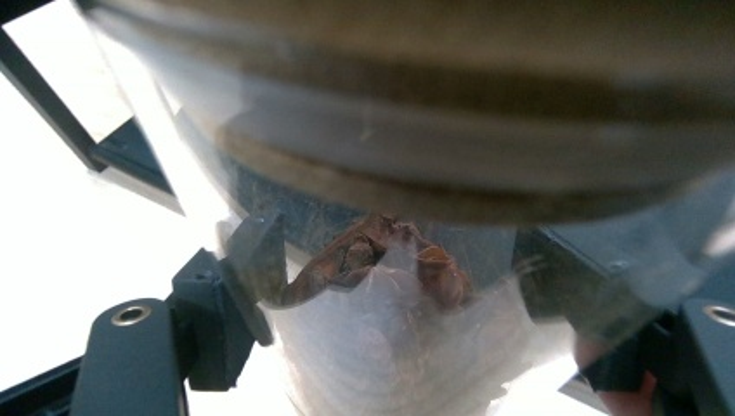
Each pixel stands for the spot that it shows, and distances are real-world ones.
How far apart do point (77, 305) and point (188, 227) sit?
0.059m

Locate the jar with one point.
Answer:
[390,345]

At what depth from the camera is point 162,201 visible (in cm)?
21.0

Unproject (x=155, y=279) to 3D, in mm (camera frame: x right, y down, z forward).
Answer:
(-103, 35, 182)

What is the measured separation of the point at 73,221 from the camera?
0.660 feet

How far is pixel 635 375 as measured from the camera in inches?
2.83

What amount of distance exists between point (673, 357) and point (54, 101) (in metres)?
0.254

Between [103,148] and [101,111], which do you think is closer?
[103,148]

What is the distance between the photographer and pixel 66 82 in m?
0.273

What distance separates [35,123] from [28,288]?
0.422ft

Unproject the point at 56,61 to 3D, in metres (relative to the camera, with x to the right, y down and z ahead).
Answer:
(-0.239, -0.113, 0.288)

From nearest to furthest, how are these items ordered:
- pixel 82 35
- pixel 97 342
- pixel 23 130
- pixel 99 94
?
pixel 97 342 → pixel 23 130 → pixel 99 94 → pixel 82 35

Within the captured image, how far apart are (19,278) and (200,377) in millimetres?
173

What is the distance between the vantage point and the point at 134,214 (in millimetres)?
205

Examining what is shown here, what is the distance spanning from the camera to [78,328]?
0.167 metres

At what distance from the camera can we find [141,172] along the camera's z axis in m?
0.212

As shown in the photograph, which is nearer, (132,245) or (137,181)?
(132,245)

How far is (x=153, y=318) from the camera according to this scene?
0.062 m
